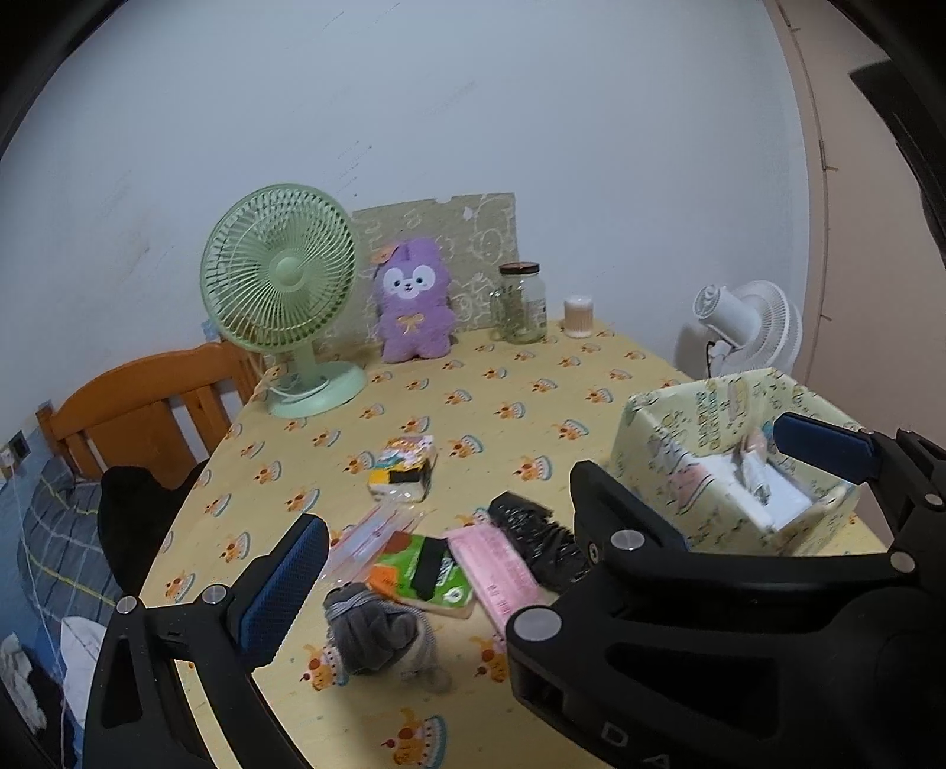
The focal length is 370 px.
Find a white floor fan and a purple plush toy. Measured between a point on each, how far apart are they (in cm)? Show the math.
White floor fan: pixel (751, 325), depth ~ 63.0 cm
Purple plush toy: pixel (414, 301), depth ~ 58.3 cm
Gap across the image ~ 72.0 cm
Depth gap = 63.0 - 58.3 = 4.7 cm
Total distance = sqrt(gap across the image**2 + depth gap**2) = sqrt(72.0**2 + 4.7**2) = 72.2 cm
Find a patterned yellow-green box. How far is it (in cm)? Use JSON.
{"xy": [710, 414], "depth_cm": 26.7}
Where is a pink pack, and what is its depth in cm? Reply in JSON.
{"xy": [497, 565], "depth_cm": 22.2}
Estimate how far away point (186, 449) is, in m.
0.692
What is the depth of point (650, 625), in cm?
4.7
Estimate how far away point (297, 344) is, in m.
0.435
